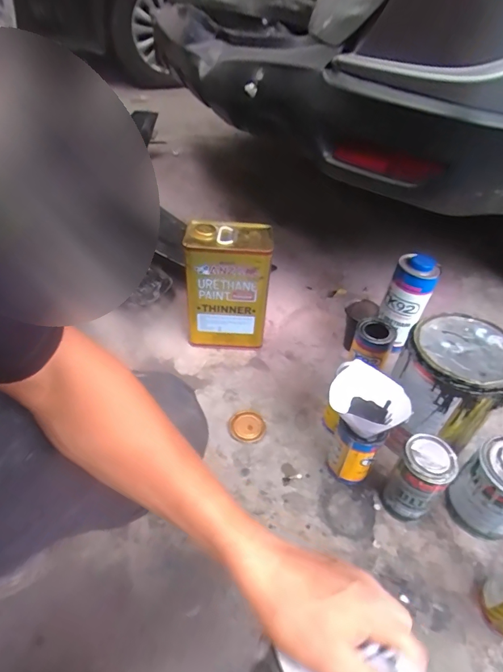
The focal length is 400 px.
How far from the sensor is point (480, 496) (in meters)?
0.569

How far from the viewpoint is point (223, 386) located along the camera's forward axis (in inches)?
31.62

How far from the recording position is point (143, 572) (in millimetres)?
574

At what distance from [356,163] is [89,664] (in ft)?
2.638

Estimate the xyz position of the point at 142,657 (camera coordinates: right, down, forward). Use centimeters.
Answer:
(-13.5, 39.8, 49.9)

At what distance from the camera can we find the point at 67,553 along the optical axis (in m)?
0.587

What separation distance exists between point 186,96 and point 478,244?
1.819 meters

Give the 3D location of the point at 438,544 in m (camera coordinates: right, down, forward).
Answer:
(0.281, 0.312, 0.604)

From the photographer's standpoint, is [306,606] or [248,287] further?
[248,287]

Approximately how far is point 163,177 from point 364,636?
1547 mm

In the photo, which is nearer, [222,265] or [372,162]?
[372,162]

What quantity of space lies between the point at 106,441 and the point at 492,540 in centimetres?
60.3

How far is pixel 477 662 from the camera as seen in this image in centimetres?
50.4

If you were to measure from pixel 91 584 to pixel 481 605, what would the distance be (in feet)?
1.737

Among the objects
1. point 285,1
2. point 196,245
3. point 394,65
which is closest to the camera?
point 394,65

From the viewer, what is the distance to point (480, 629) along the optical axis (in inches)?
20.70

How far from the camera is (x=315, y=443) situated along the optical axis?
71.5cm

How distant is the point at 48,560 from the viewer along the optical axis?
558 mm

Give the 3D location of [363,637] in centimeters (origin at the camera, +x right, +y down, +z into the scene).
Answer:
(7.7, 20.7, 27.6)

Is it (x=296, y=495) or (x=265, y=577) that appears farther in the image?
(x=296, y=495)

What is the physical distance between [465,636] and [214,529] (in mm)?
445

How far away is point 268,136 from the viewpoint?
811 mm

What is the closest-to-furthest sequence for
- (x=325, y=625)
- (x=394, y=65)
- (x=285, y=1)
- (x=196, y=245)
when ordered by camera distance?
1. (x=325, y=625)
2. (x=394, y=65)
3. (x=196, y=245)
4. (x=285, y=1)
